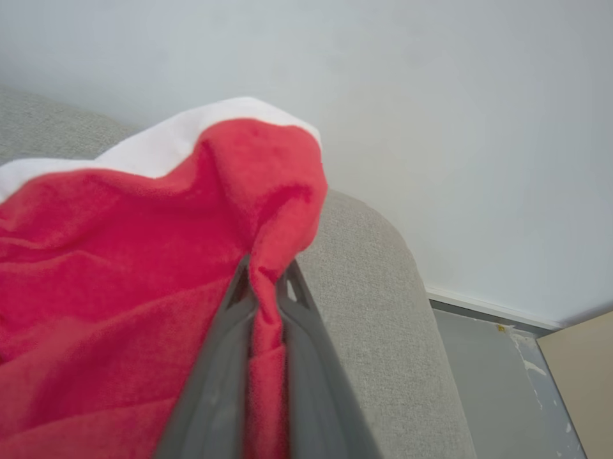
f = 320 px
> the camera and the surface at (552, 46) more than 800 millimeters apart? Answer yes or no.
no
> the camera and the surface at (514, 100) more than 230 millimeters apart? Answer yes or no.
yes
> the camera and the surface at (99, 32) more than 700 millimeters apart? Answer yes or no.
no
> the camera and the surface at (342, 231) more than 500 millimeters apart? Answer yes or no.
no
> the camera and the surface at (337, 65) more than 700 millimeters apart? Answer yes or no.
no
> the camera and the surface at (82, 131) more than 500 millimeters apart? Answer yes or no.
no
